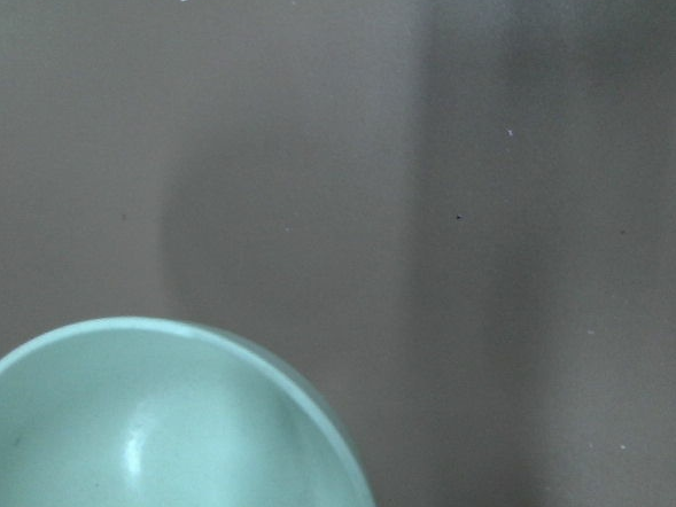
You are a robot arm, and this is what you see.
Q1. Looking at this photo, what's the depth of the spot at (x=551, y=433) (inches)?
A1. It's about 9.6 inches away.

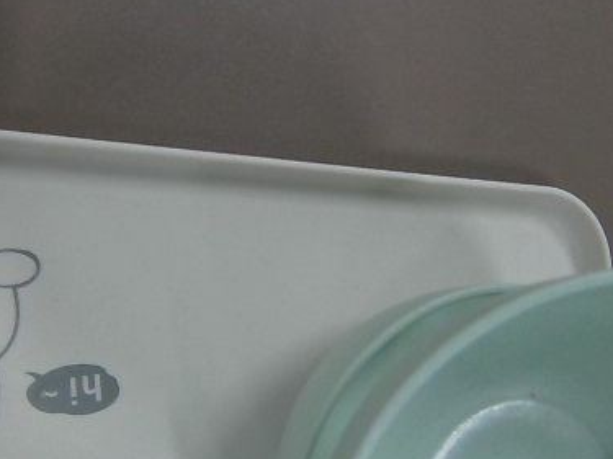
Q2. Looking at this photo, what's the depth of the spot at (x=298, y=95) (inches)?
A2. It's about 10.5 inches away.

